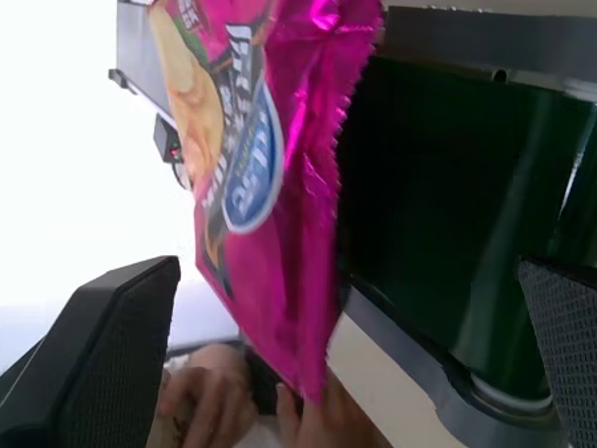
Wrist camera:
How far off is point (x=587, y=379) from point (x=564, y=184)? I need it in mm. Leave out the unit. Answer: 37
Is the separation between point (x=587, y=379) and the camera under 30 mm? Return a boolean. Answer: false
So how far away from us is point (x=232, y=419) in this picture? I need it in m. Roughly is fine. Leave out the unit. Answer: 0.50
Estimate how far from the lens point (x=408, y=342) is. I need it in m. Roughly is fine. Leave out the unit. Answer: 0.13
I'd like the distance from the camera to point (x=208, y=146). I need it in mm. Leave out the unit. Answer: 162
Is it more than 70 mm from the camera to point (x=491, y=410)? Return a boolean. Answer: true
